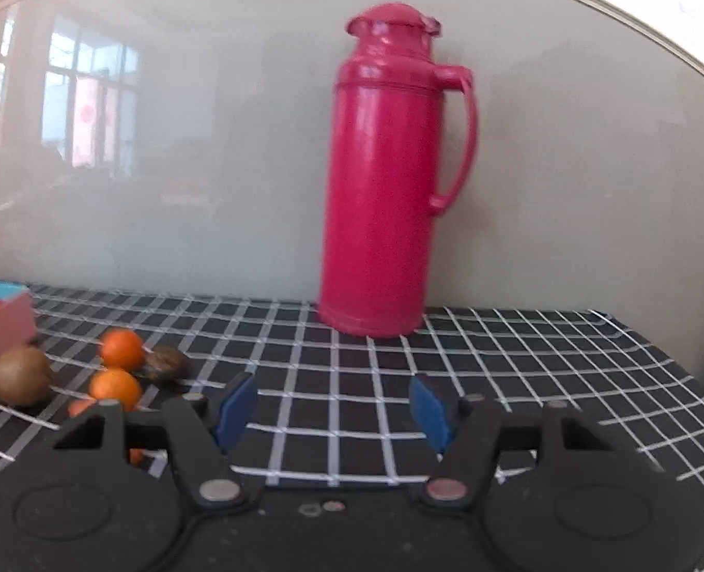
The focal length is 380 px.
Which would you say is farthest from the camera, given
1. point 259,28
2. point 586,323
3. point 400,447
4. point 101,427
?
point 586,323

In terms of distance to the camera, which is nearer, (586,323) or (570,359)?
(570,359)

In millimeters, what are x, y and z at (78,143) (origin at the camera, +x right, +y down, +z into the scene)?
(-420, -223, 456)

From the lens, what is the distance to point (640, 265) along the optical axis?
0.573 meters

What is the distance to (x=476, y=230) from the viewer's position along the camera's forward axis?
1.765 ft

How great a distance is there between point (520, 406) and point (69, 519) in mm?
357

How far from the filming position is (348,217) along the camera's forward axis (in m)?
0.425

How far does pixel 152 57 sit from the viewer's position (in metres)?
0.430

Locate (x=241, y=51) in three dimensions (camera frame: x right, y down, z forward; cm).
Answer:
(-14.8, -32.2, 44.2)

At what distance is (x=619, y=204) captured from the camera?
21.13 inches

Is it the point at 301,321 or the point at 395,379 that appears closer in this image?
the point at 395,379

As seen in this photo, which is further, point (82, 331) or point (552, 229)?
point (552, 229)

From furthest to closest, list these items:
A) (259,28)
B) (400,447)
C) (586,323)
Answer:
(586,323) → (259,28) → (400,447)

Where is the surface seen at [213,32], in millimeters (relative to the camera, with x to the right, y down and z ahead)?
(-189, -355, 428)

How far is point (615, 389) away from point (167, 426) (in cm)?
44.3

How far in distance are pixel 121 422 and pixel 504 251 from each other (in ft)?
1.841

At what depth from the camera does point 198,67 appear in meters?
0.443

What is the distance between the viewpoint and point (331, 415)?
0.984 ft

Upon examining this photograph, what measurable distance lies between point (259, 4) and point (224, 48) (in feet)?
0.269

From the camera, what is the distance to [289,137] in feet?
1.590

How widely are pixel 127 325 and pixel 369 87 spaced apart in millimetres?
386

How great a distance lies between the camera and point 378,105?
0.375m

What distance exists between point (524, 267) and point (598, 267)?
158mm
